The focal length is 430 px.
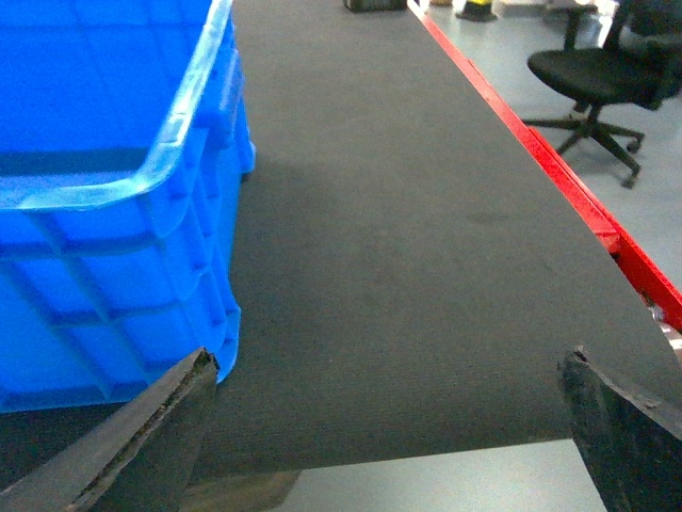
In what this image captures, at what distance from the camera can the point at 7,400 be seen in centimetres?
25.6

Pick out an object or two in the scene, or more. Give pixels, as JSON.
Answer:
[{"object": "office chair", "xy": [602, 75]}]

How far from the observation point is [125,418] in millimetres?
76

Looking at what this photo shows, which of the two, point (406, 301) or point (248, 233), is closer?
point (406, 301)

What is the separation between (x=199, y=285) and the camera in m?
0.249

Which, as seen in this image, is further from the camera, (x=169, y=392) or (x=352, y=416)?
(x=352, y=416)

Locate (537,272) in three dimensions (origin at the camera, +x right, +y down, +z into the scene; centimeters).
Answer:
(16.8, 0.7, 37.9)

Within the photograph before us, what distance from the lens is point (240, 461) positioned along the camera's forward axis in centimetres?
25.9

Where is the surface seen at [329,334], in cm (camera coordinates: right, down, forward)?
(-1.4, 5.3, 32.2)

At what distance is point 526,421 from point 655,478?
0.233 m

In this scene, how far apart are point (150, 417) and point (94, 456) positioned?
10 millimetres

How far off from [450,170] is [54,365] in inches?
16.49

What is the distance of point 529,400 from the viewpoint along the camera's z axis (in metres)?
0.294

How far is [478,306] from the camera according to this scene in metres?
0.348

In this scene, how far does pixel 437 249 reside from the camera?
39.5 cm

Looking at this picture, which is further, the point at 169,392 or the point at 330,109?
the point at 330,109

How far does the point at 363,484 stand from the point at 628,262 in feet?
1.206

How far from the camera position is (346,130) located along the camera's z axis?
0.561 m
